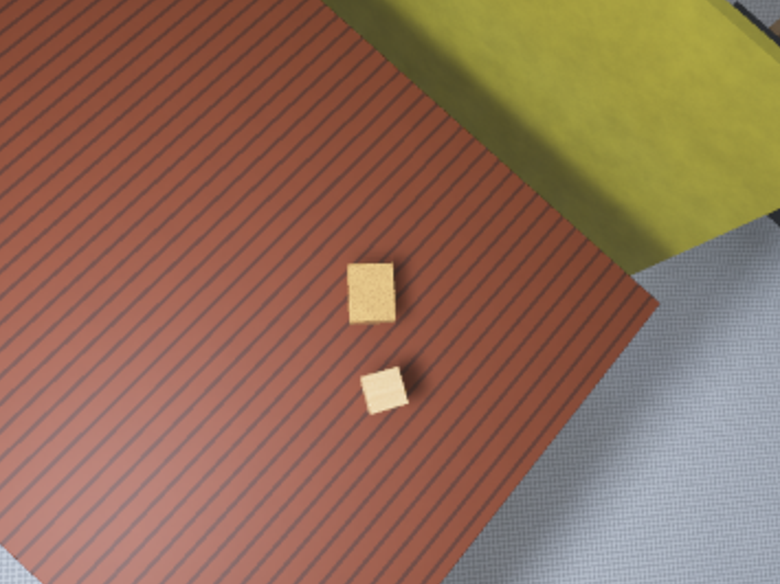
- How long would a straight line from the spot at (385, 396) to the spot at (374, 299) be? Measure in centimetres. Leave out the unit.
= 15.2
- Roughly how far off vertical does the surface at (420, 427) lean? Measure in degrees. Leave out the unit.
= 90
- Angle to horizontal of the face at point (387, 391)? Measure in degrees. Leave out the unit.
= 0
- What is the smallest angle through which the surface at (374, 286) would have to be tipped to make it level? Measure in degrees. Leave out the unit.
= 0
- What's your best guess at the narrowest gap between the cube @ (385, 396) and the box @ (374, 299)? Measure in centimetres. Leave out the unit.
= 7.4
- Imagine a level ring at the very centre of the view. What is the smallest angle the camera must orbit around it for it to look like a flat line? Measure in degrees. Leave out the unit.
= 79
